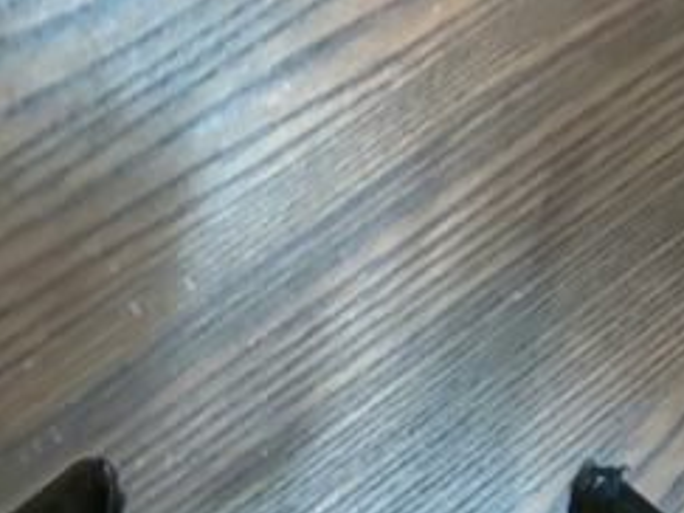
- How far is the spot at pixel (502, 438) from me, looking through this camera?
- 9.0 inches
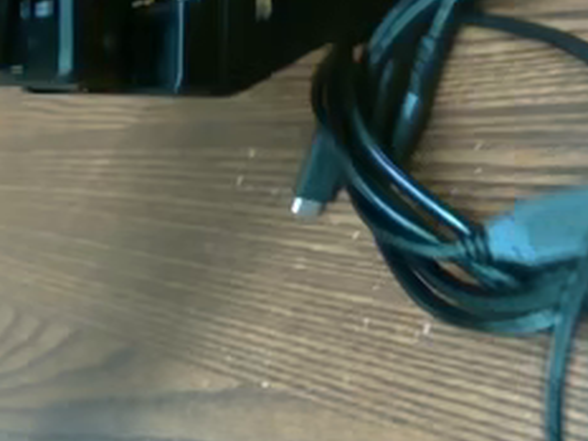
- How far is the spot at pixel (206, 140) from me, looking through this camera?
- 12.3 inches
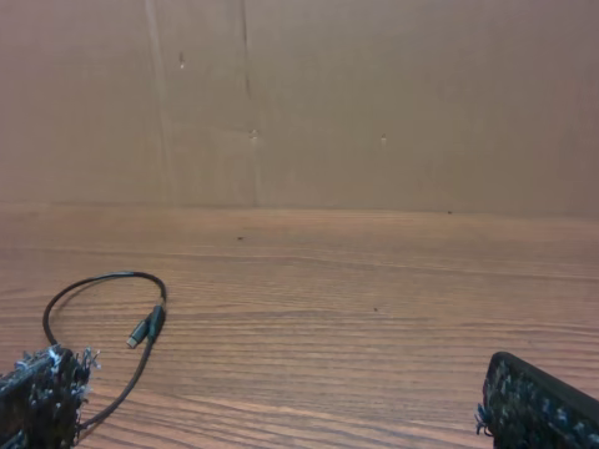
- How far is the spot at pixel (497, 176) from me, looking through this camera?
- 22.7 inches
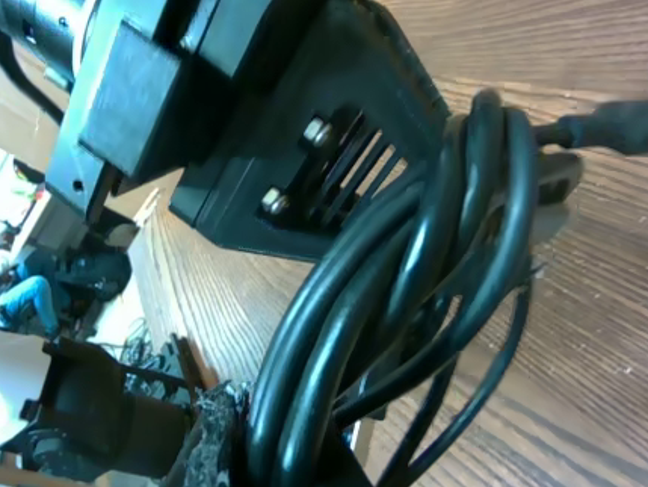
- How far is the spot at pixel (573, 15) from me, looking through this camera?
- 13.8 inches
